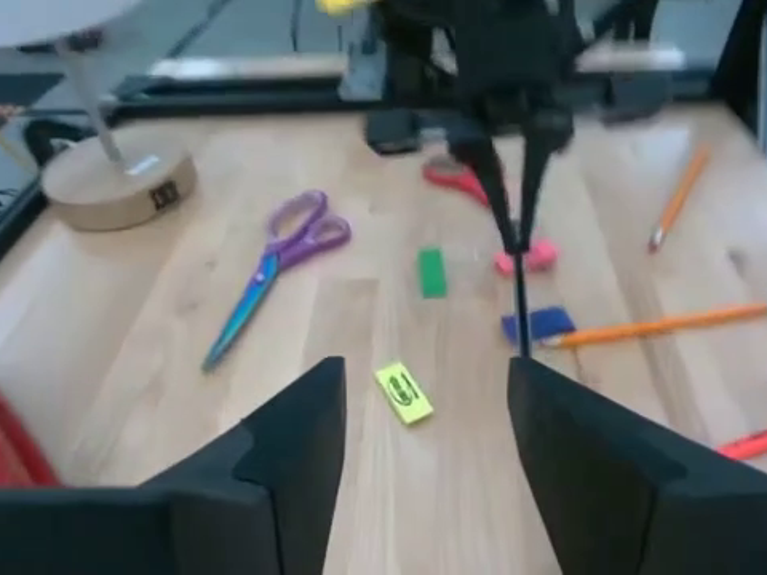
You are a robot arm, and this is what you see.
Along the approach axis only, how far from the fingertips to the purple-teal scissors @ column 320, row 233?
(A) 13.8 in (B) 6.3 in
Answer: (A) 13.8 in
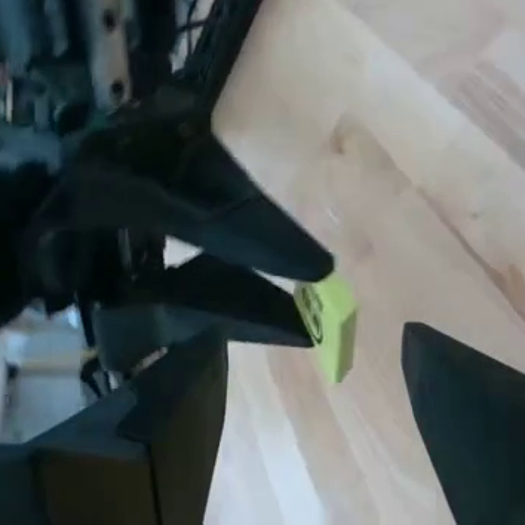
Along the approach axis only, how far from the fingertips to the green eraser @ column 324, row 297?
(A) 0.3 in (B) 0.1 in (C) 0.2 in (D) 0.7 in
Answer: (D) 0.7 in
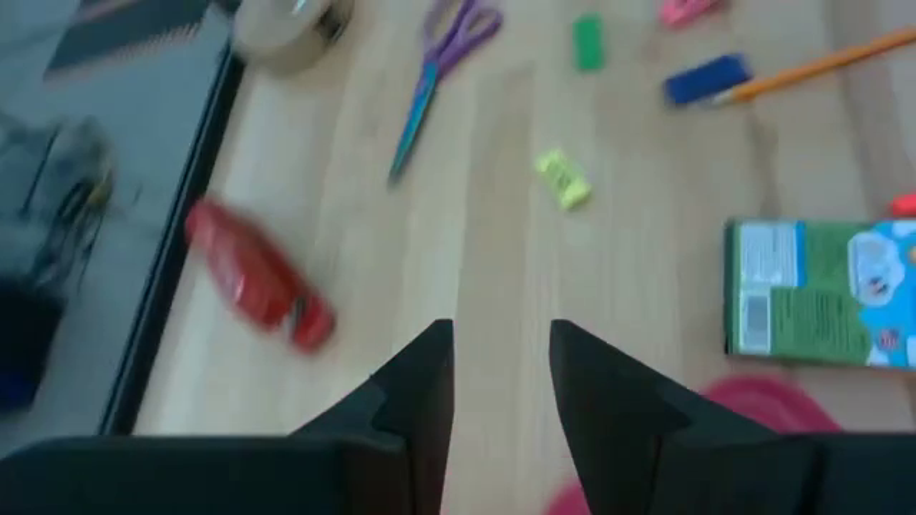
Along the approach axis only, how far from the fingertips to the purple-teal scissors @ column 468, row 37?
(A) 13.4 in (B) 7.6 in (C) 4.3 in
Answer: (A) 13.4 in
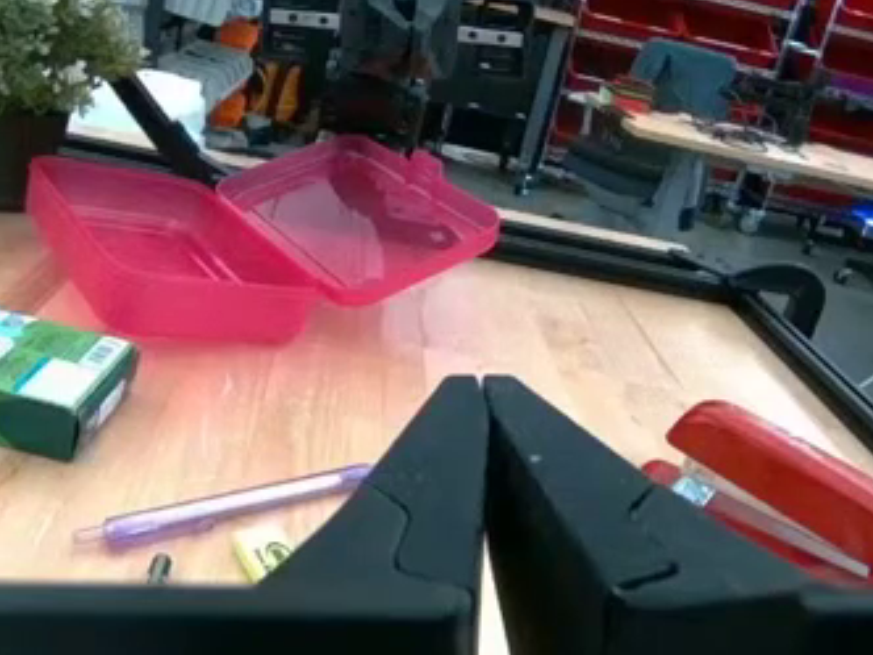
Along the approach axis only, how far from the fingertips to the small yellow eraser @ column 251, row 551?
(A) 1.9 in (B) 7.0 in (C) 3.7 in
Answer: (B) 7.0 in
